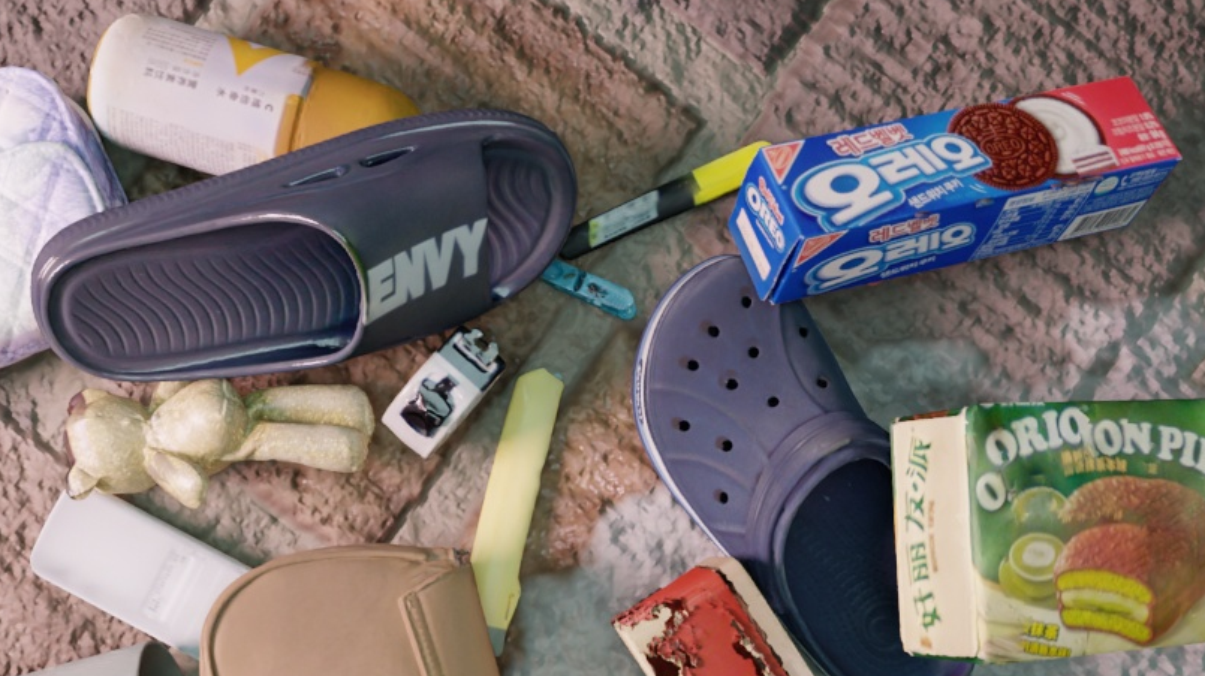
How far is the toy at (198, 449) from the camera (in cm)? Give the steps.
Edge pixels: (66, 439), (369, 439)
Real span across the view ≈ 15.5 cm
Span in pixels = 369 - 66 = 303 px
Focal length ≈ 1370 px
Distance from the camera = focal length * real span / span in pixels = 1370 * 15.5 / 303 = 70.1 cm
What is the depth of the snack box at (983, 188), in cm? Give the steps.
Edge pixels: (732, 240), (1174, 143)
Real span across the view ≈ 21.8 cm
Span in pixels = sqrt((1174 - 732)^2 + (240 - 143)^2) = 453 px
Distance from the camera = focal length * real span / span in pixels = 1370 * 21.8 / 453 = 65.9 cm
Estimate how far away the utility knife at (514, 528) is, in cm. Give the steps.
Edge pixels: (551, 372), (493, 651)
Real span across the view ≈ 14.8 cm
Span in pixels = sqrt((551 - 493)^2 + (651 - 372)^2) = 285 px
Distance from the camera = focal length * real span / span in pixels = 1370 * 14.8 / 285 = 71.1 cm
